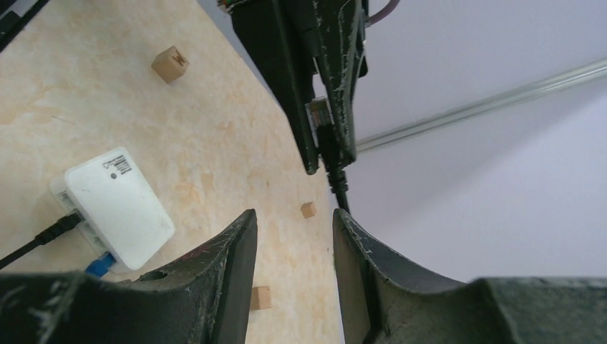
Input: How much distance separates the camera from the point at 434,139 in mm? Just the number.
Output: 861
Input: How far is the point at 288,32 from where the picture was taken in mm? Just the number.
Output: 138
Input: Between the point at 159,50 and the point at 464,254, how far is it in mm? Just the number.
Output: 705
